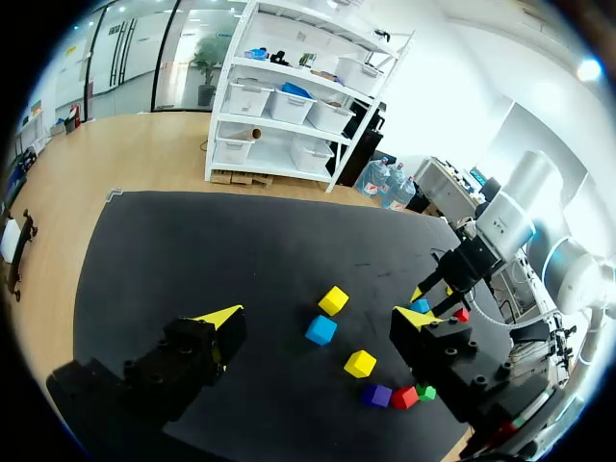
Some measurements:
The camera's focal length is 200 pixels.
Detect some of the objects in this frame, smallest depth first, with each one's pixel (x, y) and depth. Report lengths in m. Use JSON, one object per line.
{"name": "purple cube", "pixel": [379, 396], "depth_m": 0.207}
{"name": "yellow cube", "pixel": [360, 364], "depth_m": 0.236}
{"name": "blue cube", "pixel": [321, 329], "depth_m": 0.254}
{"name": "yellow cube", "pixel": [335, 299], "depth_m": 0.295}
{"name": "blue cube", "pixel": [421, 306], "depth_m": 0.353}
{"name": "red cube", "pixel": [462, 315], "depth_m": 0.386}
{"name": "white metal shelf", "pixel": [291, 71], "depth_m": 1.019}
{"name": "white plastic bin", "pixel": [246, 96], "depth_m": 1.038}
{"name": "white plastic bin", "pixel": [362, 77], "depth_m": 1.097}
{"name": "white plastic bin", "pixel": [287, 107], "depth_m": 1.194}
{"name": "white metal shelf", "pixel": [265, 120], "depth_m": 1.210}
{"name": "white plastic bin", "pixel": [228, 150], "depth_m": 1.319}
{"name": "white plastic bin", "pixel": [323, 115], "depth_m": 1.346}
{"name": "white plastic bin", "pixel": [309, 154], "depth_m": 1.586}
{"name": "white metal shelf", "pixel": [264, 157], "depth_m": 1.619}
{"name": "large water bottle", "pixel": [375, 174], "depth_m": 2.047}
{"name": "large water bottle", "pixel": [397, 177], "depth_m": 2.055}
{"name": "large water bottle", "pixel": [397, 198], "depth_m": 2.077}

